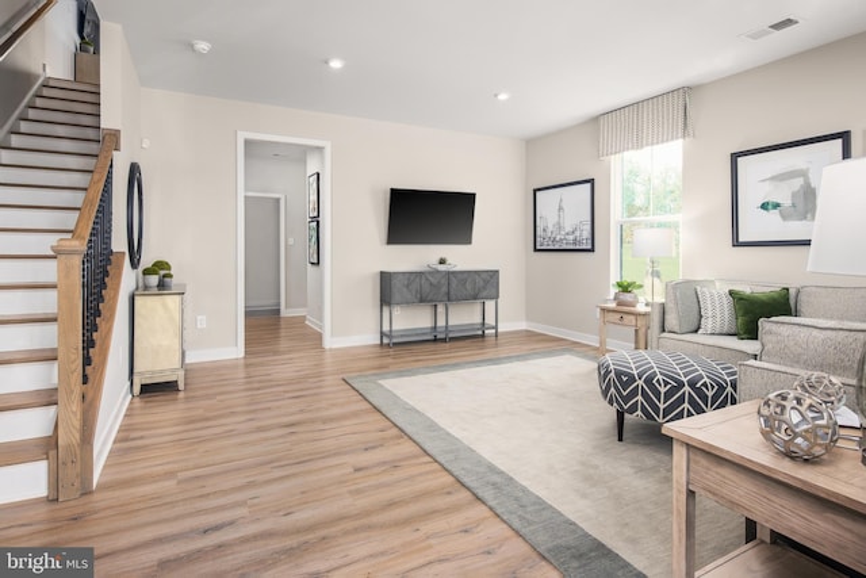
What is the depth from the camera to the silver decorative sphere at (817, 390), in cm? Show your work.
Edges: (799, 376), (844, 403)
True span across the line of sight: about 13.5 cm
Apparent span = sqrt((844 - 799)^2 + (403 - 376)^2) = 52 px
Focal length: about 480 px
Depth = focal length * true span / apparent span = 480 * 13.5 / 52 = 124.6 cm
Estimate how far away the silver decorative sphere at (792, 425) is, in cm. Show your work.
Edges: (759, 425), (838, 425)
True span across the line of sight: about 17.6 cm
Apparent span = 838 - 759 = 79 px
Depth = focal length * true span / apparent span = 480 * 17.6 / 79 = 106.9 cm
